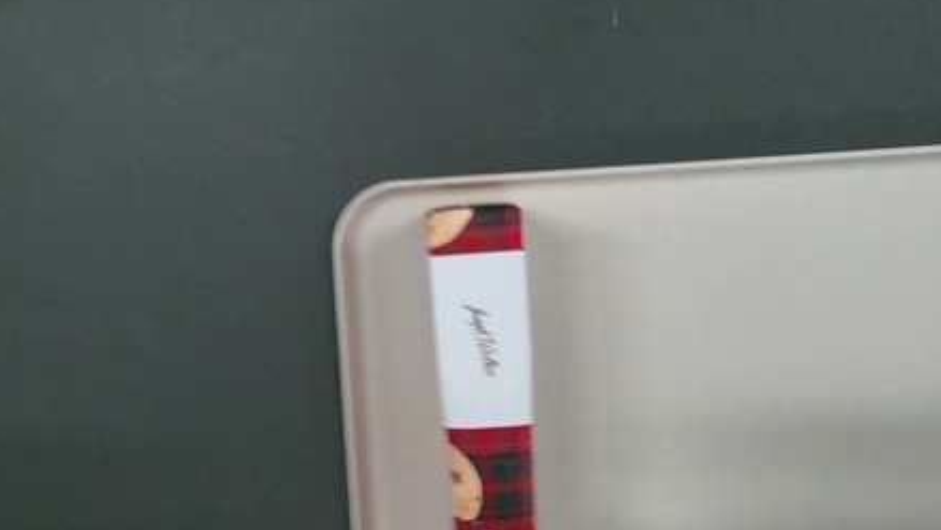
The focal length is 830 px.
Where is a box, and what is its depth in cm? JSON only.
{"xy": [491, 462], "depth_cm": 33.9}
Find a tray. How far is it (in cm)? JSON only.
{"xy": [794, 421], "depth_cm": 39.6}
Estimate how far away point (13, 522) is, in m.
0.470
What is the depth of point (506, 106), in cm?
40.3
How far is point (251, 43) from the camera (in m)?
0.419
